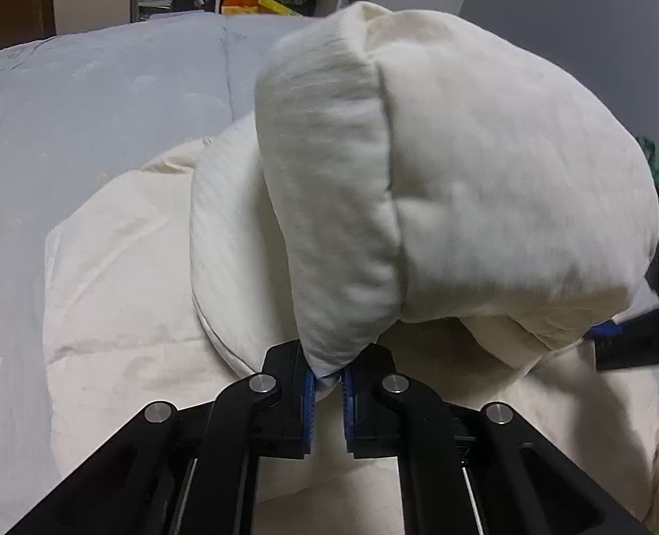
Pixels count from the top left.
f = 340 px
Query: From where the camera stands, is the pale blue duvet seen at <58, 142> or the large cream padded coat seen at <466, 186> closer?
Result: the large cream padded coat
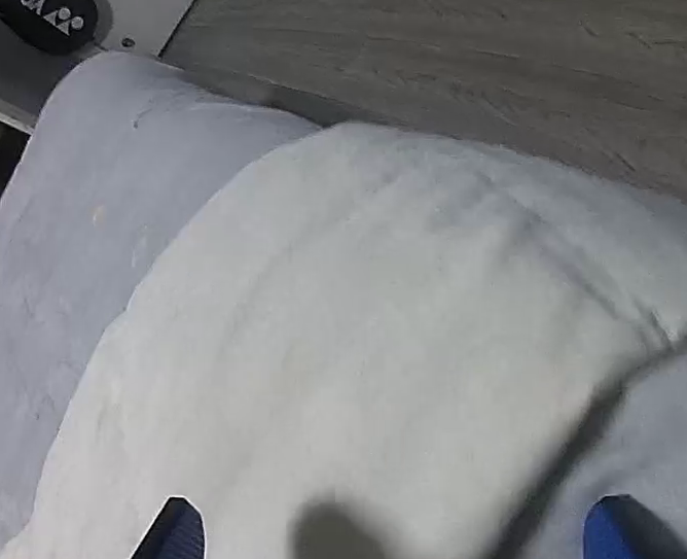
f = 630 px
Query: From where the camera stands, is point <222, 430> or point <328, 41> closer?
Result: point <222, 430>
